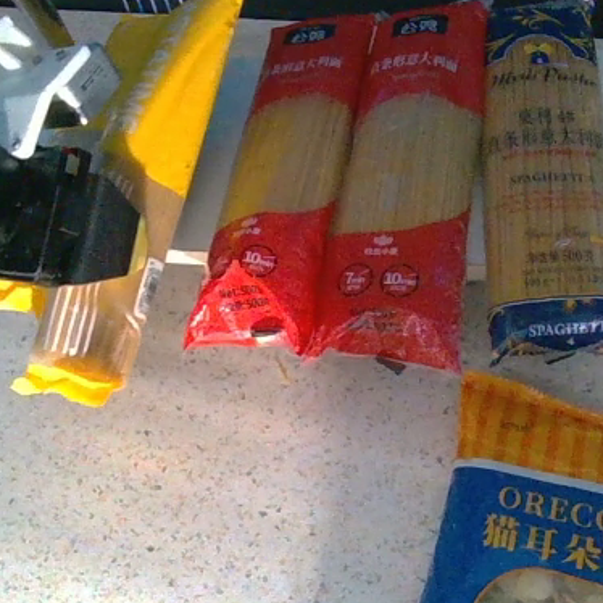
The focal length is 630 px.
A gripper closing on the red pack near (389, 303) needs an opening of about 76 mm.
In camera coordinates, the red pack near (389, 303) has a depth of 334 mm.
